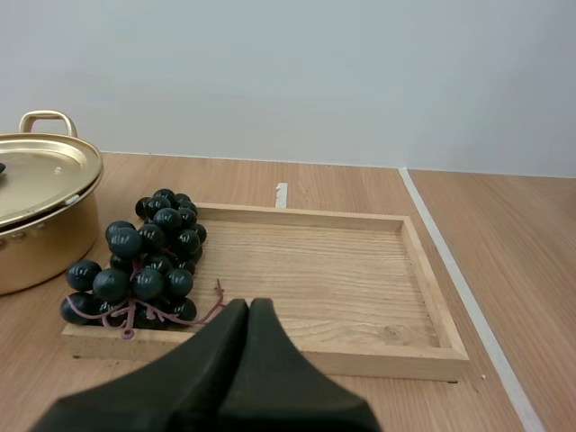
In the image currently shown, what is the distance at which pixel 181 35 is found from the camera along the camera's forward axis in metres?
0.394

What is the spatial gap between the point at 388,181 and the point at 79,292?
0.364 m

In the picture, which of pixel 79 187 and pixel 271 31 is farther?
pixel 271 31

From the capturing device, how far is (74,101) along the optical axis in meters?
0.442

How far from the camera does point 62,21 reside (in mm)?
388

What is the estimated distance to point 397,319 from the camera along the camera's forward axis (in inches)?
10.36

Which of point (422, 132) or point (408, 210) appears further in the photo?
point (422, 132)

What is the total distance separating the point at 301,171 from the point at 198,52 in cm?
18.9

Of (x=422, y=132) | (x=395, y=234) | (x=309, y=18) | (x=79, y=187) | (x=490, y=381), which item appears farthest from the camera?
(x=422, y=132)

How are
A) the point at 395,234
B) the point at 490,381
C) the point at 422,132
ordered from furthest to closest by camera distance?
the point at 422,132 → the point at 395,234 → the point at 490,381

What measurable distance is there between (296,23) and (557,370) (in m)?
0.398

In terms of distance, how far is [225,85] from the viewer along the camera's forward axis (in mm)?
426

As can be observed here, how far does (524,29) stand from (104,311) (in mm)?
493

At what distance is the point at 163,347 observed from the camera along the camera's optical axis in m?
0.223

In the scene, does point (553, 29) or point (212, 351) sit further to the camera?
point (553, 29)

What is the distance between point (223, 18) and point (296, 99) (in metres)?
0.121

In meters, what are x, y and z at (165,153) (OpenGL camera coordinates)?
(-0.173, 0.092, -0.482)

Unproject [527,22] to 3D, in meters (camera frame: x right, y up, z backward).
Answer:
(0.261, 0.217, -0.380)

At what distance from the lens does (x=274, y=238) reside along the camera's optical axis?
1.096ft

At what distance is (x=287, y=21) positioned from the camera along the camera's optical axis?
38.4 cm

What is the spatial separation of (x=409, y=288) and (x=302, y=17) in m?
0.307

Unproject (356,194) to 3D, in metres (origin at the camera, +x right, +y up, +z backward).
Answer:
(0.081, 0.030, -0.424)

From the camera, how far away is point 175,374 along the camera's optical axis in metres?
0.062
